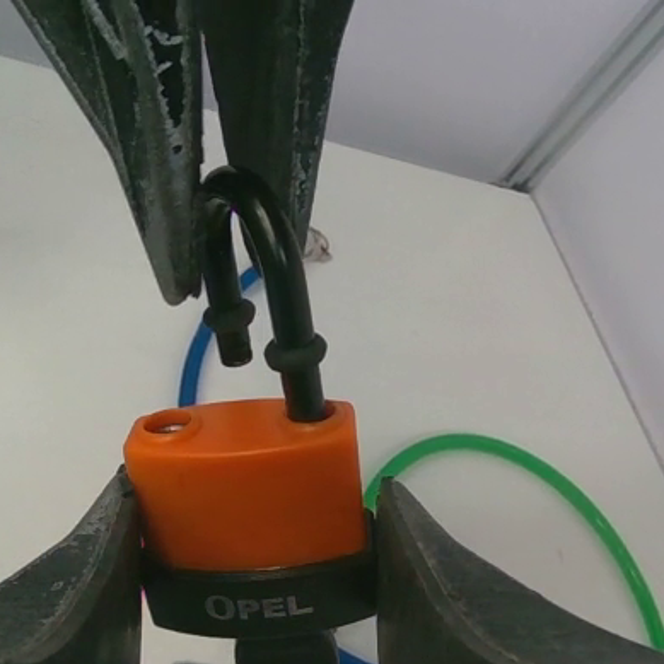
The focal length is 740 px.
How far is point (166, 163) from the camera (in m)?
0.112
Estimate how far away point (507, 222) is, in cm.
82.4
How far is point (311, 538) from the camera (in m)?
0.130
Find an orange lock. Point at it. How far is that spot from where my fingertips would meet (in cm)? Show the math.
Where the fingertips would meet: at (269, 494), depth ≈ 14.9 cm
Orange lock: at (243, 473), depth ≈ 12.4 cm
Forward = object depth - fingertip depth = 12.4 - 14.9 = -2.5 cm
Right of the fingertips ≈ -0.4 cm
Down from the fingertips ≈ -0.6 cm
Distance = sqrt(forward^2 + right^2 + down^2) = sqrt((-2.5)^2 + (-0.4)^2 + (-0.6)^2) = 2.6 cm
